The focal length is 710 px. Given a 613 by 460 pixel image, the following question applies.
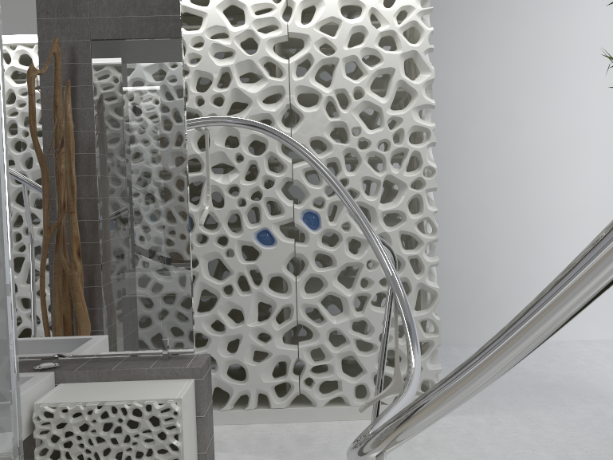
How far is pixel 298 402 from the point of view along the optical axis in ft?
16.7

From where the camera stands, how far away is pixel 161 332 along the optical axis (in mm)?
2675

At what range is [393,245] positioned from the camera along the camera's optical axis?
489 centimetres

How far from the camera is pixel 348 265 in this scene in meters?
4.93

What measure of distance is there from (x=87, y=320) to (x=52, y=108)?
799 millimetres

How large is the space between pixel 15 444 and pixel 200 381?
1.56m

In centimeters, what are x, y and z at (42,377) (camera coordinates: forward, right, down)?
(248, -91, 51)

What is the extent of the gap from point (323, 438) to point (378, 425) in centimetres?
232

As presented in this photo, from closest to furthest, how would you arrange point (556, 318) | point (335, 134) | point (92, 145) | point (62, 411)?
1. point (556, 318)
2. point (62, 411)
3. point (92, 145)
4. point (335, 134)

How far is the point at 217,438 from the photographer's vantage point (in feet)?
15.5

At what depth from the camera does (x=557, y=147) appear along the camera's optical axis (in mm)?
7075

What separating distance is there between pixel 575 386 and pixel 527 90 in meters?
3.04

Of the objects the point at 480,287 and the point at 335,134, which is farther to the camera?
the point at 480,287

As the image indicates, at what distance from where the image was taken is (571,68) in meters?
7.03

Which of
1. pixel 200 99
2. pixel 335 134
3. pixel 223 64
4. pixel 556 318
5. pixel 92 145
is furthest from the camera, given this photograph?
pixel 335 134

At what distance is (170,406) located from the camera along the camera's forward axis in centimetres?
229

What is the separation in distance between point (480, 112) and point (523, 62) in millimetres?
665

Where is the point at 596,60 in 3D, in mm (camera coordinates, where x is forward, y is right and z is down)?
(7018, 2931, -1715)

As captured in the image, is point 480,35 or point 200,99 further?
point 480,35

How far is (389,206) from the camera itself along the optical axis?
4897mm

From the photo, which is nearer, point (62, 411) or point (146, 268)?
point (62, 411)

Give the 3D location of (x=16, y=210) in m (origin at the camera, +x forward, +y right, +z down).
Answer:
(2.66, -1.07, -0.07)

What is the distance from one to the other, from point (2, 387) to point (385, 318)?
2.92m
